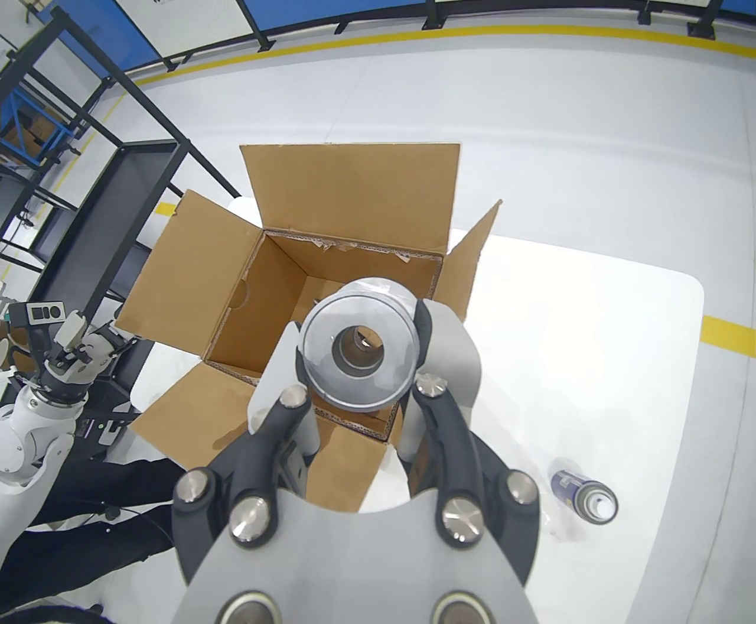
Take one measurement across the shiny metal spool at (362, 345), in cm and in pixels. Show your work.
Real span ≈ 4.5 cm
Edge pixels: (299, 345), (419, 345)
Span in pixels = 419 - 299 = 120 px
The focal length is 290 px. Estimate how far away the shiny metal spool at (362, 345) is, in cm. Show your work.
Depth = focal length × real span / span in pixels = 290 × 4.5 / 120 = 10.9 cm
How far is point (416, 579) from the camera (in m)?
0.051
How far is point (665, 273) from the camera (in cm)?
40.2
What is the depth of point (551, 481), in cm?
37.7
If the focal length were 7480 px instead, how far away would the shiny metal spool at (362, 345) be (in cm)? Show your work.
Depth = focal length × real span / span in pixels = 7480 × 4.5 / 120 = 280.5 cm
